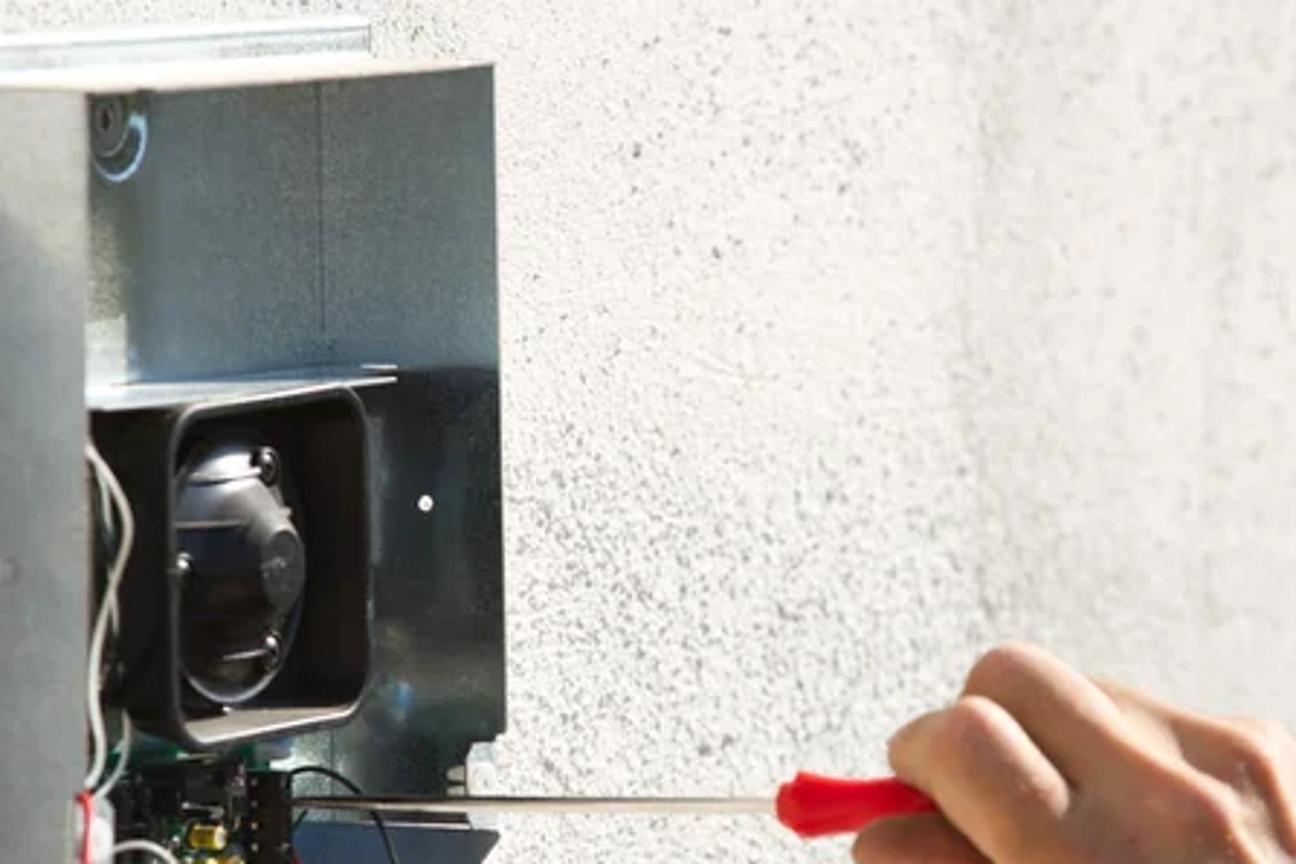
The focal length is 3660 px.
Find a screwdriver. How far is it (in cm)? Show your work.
Position in the image: (787, 807)
Endpoints: (300, 807), (932, 801)
Size in pixels = sqrt((932 - 300)^2 + (807 - 801)^2) = 632 px
Physical size: about 18.4 cm
Depth = focal length * physical size / size in pixels = 3660 * 18.4 / 632 = 106.6 cm
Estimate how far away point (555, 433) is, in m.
1.383
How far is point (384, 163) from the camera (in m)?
1.146
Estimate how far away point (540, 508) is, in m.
1.375
